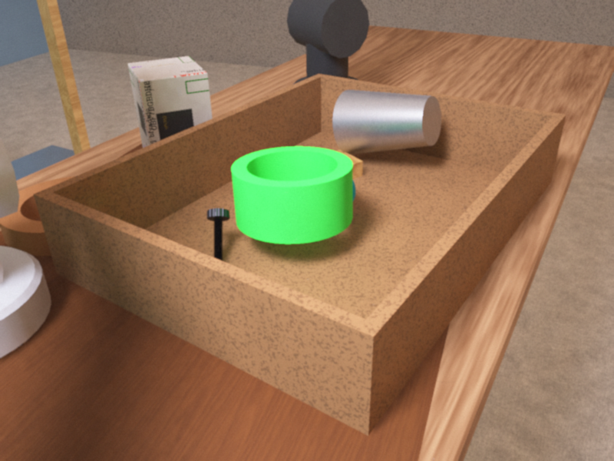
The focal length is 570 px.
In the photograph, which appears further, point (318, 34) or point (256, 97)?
point (256, 97)

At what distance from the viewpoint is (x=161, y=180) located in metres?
0.533

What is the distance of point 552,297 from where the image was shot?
174.2 centimetres

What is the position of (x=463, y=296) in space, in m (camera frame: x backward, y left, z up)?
(-0.426, -0.118, -0.050)

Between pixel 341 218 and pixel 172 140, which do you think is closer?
pixel 341 218

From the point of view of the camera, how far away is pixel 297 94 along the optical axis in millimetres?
677

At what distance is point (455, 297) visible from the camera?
40.6cm

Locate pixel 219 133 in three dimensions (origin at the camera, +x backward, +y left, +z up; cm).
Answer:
(-58.2, 9.0, 10.0)

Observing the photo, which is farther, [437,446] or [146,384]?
[146,384]

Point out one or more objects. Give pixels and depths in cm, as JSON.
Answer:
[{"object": "cup", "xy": [384, 121], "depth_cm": 58.5}, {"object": "bolt", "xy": [218, 220], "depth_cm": 48.0}]

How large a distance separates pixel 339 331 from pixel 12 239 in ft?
1.134

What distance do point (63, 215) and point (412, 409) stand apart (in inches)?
11.31

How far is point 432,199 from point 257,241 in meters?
0.188

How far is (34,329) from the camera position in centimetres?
40.5

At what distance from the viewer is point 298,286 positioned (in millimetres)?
449

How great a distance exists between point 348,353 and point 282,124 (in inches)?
16.26

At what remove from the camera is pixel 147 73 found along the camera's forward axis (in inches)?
22.51

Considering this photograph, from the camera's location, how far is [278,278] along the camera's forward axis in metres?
0.459
